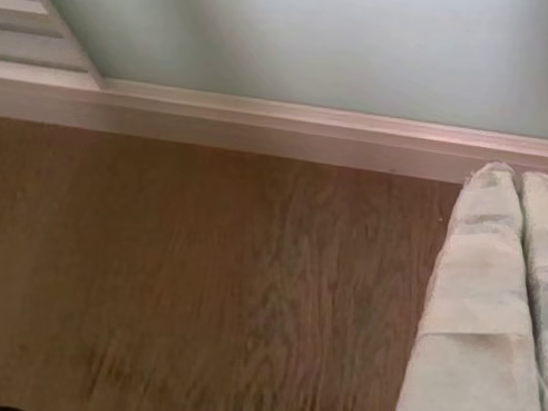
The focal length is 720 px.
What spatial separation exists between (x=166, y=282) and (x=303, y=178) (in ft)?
0.619

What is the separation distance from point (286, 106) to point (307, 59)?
91 mm

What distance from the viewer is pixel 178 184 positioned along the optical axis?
2.854 feet

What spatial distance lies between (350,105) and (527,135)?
190 mm

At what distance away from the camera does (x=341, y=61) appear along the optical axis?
70.2 cm

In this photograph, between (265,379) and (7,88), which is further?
(7,88)

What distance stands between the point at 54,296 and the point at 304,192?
0.287 m

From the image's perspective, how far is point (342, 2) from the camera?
62.6cm

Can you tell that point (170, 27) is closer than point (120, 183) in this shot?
Yes

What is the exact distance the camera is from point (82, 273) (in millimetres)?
837

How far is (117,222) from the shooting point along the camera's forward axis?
0.859m

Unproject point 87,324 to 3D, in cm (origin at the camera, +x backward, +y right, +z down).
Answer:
(-80.8, -18.9, 12.6)

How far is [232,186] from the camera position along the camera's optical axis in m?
0.857

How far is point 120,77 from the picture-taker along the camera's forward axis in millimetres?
838

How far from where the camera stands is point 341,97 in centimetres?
75.2

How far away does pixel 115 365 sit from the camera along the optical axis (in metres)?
0.781

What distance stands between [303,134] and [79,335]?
316 millimetres

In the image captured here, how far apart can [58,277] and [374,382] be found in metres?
0.361

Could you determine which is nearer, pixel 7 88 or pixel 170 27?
pixel 170 27

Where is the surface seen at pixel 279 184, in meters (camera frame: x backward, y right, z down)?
(-0.848, 0.009, -0.024)

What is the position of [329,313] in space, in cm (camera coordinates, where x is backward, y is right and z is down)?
(-76.5, 5.9, 11.5)
